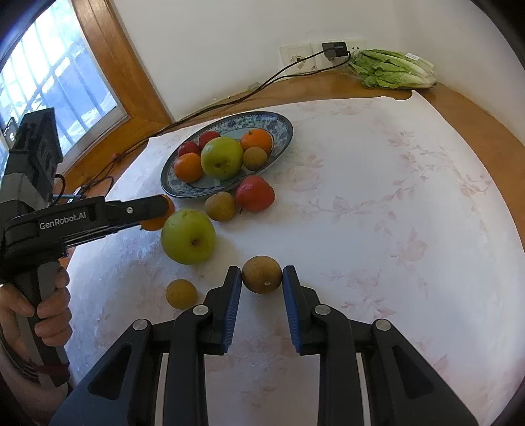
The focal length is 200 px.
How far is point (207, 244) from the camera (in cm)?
14.9
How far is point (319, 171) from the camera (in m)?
0.186
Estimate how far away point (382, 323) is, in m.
0.064
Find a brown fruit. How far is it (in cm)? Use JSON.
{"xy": [261, 273], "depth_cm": 11.2}
